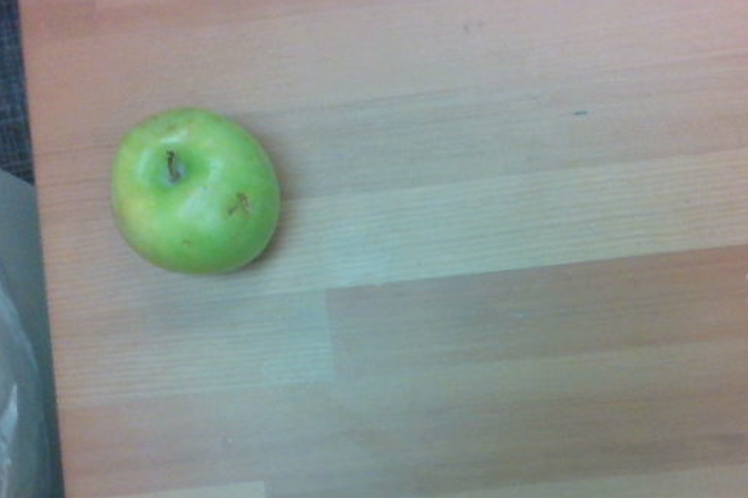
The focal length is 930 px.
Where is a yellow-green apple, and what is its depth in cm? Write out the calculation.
Position in the image: (196, 190)
Opposite edges: (111, 191), (279, 191)
Span in pixels = 279 − 111 = 168 px
Real span ≈ 6.6 cm
Depth = focal length × real span ÷ span in pixels = 930 × 6.6 ÷ 168 = 36.5 cm
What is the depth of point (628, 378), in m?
0.403
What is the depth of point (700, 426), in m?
0.402
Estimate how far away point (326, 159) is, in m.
0.408
